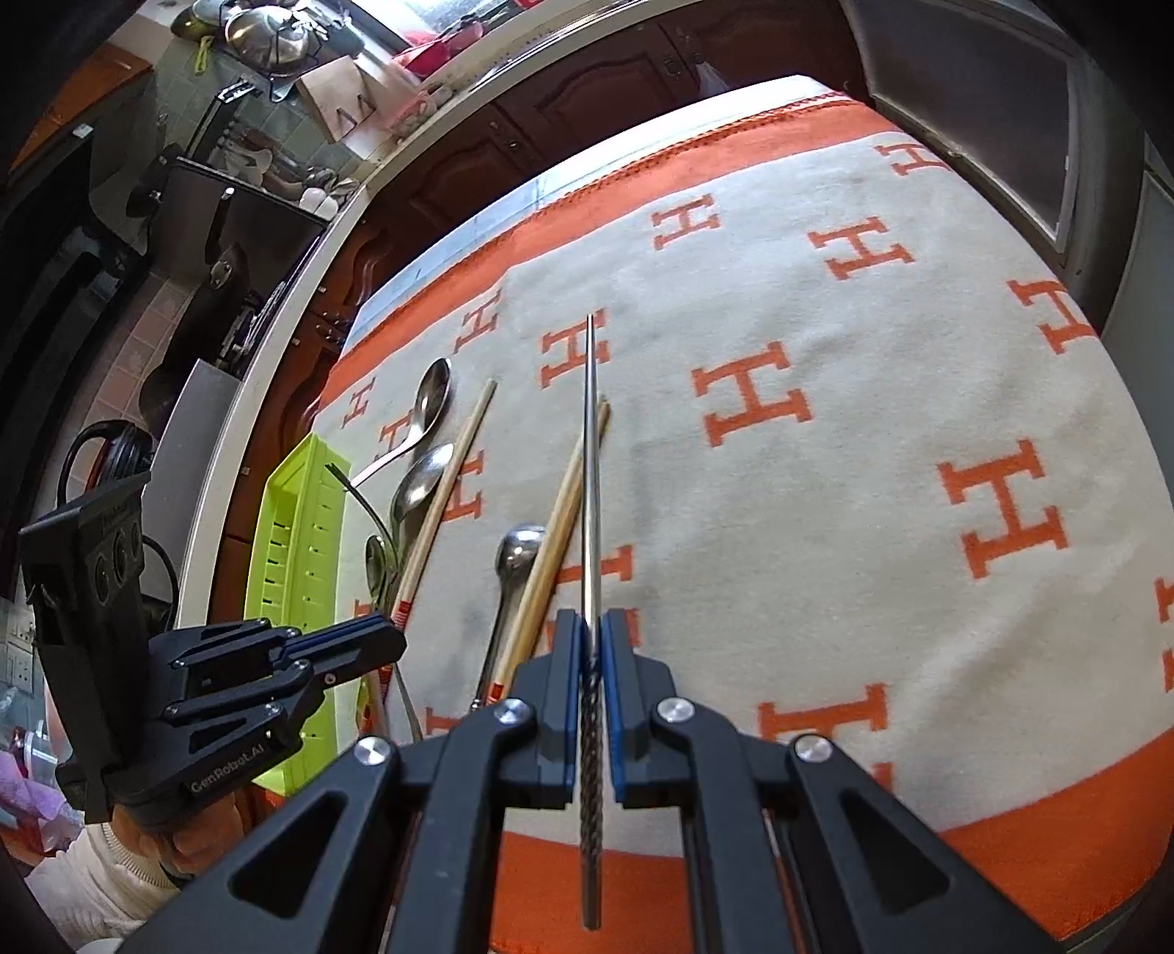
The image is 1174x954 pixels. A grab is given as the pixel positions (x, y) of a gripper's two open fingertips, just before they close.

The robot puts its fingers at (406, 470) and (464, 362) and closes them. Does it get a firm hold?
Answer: Yes

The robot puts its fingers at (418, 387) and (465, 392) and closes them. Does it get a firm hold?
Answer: Yes

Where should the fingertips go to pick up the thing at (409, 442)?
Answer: [[401, 467], [458, 361]]

